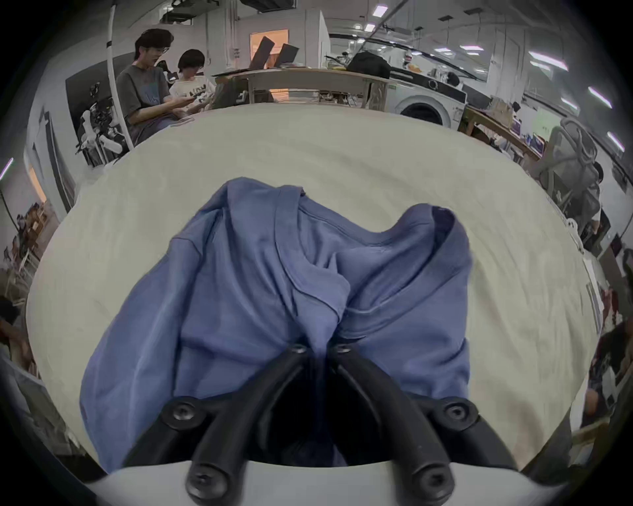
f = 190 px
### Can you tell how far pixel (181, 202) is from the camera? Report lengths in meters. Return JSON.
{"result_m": 0.174}

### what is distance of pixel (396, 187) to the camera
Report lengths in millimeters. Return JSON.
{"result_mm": 207}

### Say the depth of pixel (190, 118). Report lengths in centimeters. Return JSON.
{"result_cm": 52.3}

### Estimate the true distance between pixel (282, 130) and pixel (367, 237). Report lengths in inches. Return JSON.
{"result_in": 12.7}

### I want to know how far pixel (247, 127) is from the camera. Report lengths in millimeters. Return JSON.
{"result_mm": 347}

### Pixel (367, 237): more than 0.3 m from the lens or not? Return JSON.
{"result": false}

